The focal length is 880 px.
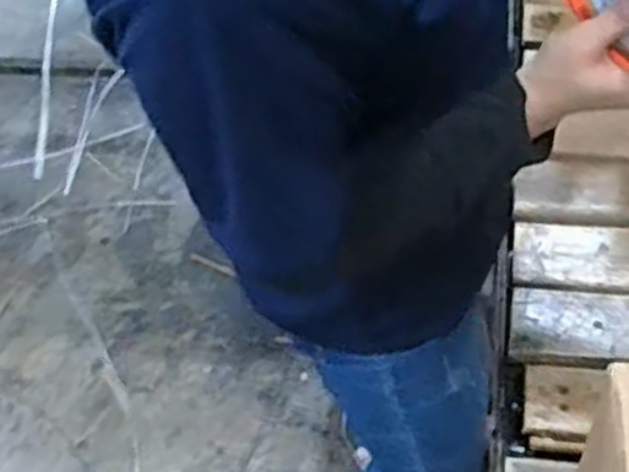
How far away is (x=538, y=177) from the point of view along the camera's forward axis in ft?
3.657

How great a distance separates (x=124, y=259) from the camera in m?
1.890

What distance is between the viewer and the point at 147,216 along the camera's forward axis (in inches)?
77.21

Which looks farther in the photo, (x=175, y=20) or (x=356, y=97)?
(x=356, y=97)

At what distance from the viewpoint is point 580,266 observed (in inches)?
40.44

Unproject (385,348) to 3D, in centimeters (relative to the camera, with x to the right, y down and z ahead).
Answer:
(6.4, 9.8, 77.9)

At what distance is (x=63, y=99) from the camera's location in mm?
2034

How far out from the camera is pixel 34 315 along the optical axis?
1.843 metres

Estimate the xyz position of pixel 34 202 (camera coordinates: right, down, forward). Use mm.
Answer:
(-603, -77, 2004)

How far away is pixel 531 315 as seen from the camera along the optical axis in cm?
99.0

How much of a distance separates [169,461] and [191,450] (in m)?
0.041

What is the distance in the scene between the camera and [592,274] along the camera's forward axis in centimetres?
101.8

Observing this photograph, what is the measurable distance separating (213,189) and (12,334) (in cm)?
143.6

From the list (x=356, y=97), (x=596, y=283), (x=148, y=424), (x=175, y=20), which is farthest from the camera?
(x=148, y=424)

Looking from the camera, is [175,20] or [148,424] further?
[148,424]

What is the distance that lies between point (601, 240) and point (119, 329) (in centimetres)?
105.5

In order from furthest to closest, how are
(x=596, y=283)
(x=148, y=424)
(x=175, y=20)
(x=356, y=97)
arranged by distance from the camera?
(x=148, y=424), (x=596, y=283), (x=356, y=97), (x=175, y=20)

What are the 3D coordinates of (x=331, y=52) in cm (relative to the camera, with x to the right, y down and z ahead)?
(1.0, -10.2, 48.1)

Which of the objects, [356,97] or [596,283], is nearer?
[356,97]

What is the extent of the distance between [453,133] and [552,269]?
0.548 meters

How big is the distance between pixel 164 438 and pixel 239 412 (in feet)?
0.445

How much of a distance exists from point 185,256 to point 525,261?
0.971 meters

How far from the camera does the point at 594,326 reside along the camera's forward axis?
980 millimetres
